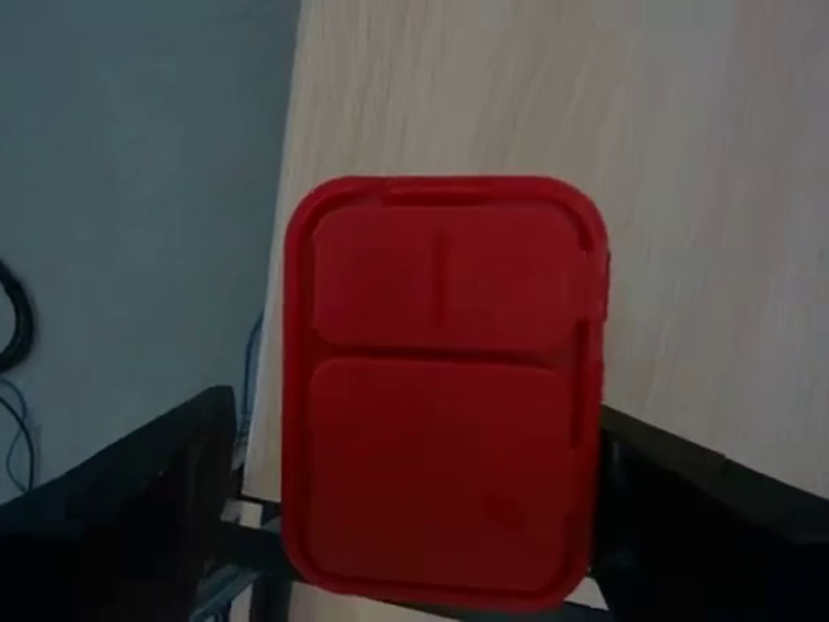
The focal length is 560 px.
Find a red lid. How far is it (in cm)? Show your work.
Position in the image: (448, 266)
Edge pixels: (284, 394), (600, 394)
Apparent span = 600 − 284 = 316 px
Physical span ≈ 4.7 cm
Depth = focal length × physical span ÷ apparent span = 560 × 4.7 ÷ 316 = 8.3 cm
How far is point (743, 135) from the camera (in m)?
0.263
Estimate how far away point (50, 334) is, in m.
1.200
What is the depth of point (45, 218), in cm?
118.1
